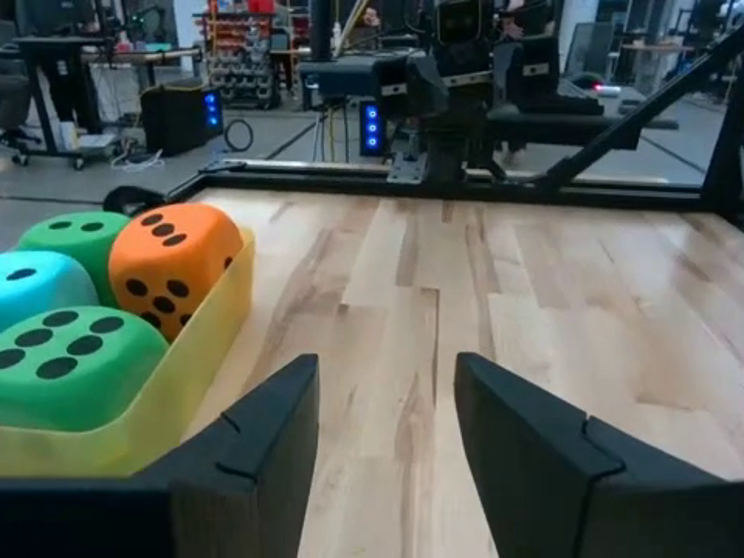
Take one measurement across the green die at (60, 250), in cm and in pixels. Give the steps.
Actual size ~ 6.3 cm
Opposite edges: (19, 244), (107, 258)
Size in the image = sqrt((107 - 19)**2 + (258 - 244)**2) = 89 px
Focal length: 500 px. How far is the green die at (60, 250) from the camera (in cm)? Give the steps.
Depth = focal length * actual size / size in the image = 500 * 6.3 / 89 = 35.4 cm
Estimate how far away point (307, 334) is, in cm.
41.0
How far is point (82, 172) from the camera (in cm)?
419.3
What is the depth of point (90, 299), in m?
0.355
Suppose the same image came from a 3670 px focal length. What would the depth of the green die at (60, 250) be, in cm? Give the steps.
Depth = focal length * actual size / size in the image = 3670 * 6.3 / 89 = 259.8 cm
